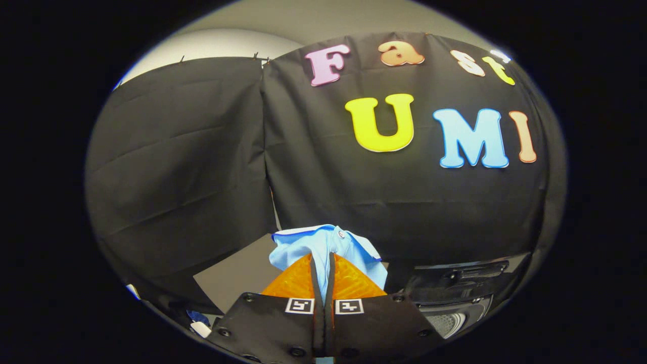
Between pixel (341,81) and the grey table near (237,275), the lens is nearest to the grey table near (237,275).
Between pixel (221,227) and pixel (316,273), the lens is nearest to pixel (316,273).
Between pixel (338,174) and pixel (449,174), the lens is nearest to pixel (449,174).
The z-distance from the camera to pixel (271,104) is 76.7 cm.
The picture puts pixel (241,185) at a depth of 76.4 cm.
